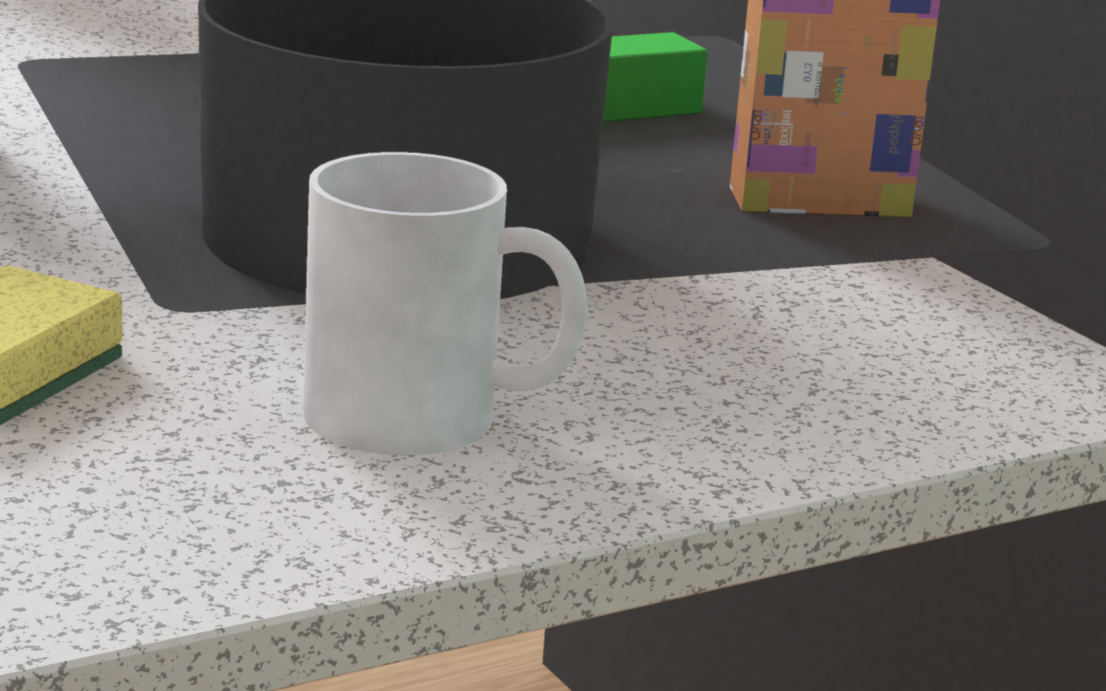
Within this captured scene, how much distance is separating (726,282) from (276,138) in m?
0.23

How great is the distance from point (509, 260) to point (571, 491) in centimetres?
20.6

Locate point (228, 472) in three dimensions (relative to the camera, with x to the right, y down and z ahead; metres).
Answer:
(-0.126, 0.049, 0.913)

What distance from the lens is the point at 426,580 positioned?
2.760ft

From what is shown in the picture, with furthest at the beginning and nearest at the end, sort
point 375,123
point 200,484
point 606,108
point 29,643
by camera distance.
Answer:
point 606,108 → point 375,123 → point 200,484 → point 29,643

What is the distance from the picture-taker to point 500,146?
3.509 feet

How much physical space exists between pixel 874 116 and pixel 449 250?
39.2 cm

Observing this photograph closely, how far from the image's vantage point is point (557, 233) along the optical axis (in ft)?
3.66

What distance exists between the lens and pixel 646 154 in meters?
1.33

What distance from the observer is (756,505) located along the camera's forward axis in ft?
3.01

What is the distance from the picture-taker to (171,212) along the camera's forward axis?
118.5 centimetres

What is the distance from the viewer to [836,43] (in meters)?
1.21

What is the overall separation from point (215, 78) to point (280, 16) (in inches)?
4.70

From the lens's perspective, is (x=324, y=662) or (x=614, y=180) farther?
(x=614, y=180)

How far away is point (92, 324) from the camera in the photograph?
0.98 meters

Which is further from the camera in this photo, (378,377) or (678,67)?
(678,67)

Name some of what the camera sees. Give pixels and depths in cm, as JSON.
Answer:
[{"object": "mug", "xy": [416, 302], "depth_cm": 91.3}]

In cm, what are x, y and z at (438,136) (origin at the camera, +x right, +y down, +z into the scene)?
(-5.2, -9.4, 105.6)
